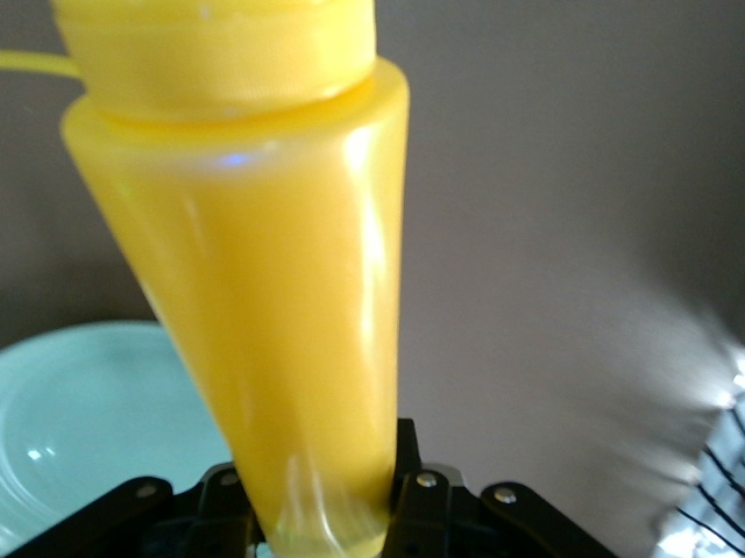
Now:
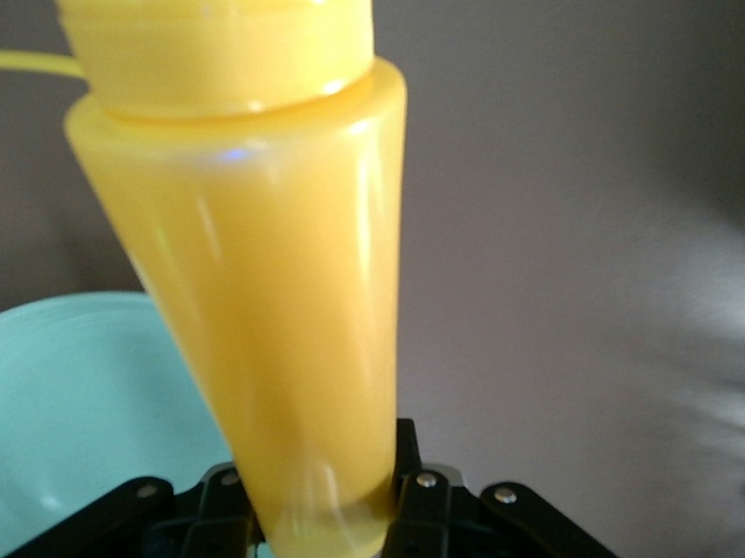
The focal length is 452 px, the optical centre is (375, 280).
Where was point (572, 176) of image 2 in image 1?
[574, 264]
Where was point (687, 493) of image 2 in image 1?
[604, 517]
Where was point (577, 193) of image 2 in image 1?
[575, 279]
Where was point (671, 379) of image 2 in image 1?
[614, 431]
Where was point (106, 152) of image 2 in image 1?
on the gripper
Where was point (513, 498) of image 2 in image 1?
on the gripper
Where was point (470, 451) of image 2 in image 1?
hidden
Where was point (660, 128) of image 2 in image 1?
[656, 235]
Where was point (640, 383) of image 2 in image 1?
[589, 432]
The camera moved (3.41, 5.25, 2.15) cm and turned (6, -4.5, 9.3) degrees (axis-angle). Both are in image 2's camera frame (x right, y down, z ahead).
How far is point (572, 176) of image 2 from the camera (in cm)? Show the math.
Match in image 1: (574, 264)
Lens distortion: small
Corrected for the turn = (574, 264) rotated by (-6, 4.5, -9.3) degrees = (616, 275)
Disparity in y = 275 − 176 = 99 px
Pixels from centre = 275 − 280 = -5 px
Depth = (focal length × move down − pixels from centre × move ahead) ÷ disparity = (452 × 5.25 − (-5) × 2.15) ÷ 99 = (2373 − (-10.75)) ÷ 99 = 2383.75 ÷ 99 = 24.1 cm
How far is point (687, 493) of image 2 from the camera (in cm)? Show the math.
Match in image 1: (604, 517)
Lens distortion: small
Corrected for the turn = (604, 517) rotated by (-6, 4.5, -9.3) degrees = (711, 546)
Disparity in y = 546 − 493 = 53 px
Pixels from centre = 546 − 280 = 266 px
Depth = (focal length × move down − pixels from centre × move ahead) ÷ disparity = (452 × 5.25 − 266 × 2.15) ÷ 53 = (2373 − 571.9) ÷ 53 = 1801.1 ÷ 53 = 34.0 cm
